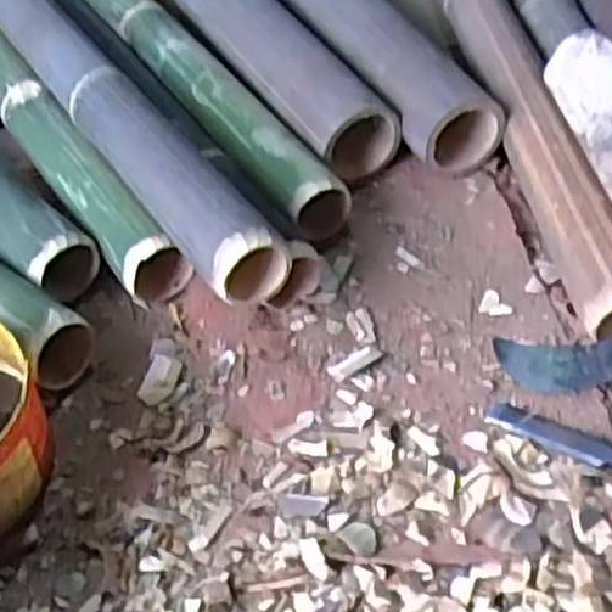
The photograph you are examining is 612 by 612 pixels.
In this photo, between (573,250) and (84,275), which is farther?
(84,275)

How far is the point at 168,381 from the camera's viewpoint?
64.3 centimetres

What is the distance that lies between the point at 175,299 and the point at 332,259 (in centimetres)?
13.0

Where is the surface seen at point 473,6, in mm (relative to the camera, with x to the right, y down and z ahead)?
(166, -295, 851)

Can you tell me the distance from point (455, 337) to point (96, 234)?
293 millimetres

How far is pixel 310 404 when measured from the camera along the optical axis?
0.62 metres

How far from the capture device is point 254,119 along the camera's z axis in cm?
75.7

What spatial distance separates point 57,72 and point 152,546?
17.82 inches

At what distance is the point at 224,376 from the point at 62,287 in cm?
15.8

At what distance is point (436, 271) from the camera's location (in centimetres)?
69.5

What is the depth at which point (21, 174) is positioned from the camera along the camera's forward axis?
821 millimetres

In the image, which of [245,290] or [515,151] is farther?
[515,151]

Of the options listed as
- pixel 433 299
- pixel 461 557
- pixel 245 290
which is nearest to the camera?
pixel 461 557

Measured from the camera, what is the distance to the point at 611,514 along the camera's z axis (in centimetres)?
55.0

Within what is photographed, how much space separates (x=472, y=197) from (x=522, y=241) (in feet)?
0.21

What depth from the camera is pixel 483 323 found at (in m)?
0.66

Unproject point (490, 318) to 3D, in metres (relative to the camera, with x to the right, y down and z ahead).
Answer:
(0.138, 0.009, 0.658)

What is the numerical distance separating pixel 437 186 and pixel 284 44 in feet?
0.68

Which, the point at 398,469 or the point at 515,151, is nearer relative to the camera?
the point at 398,469

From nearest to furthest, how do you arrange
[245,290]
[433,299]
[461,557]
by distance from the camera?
[461,557] → [245,290] → [433,299]

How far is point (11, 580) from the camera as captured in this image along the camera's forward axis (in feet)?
1.85

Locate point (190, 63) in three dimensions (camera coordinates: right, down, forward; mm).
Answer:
(-110, -231, 826)

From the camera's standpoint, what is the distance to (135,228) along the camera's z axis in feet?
2.25
